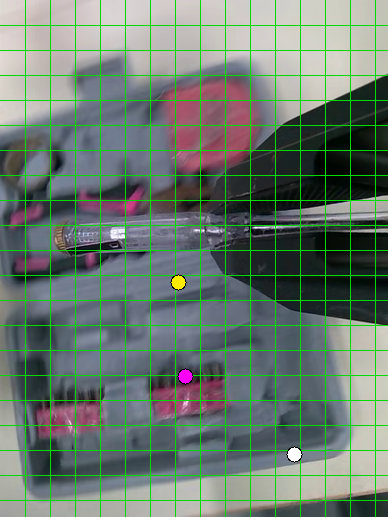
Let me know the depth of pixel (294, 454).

17.4 cm.

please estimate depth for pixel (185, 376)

19.2 cm.

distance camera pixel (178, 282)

19.5 cm.

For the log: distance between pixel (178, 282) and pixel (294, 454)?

11.7 cm.

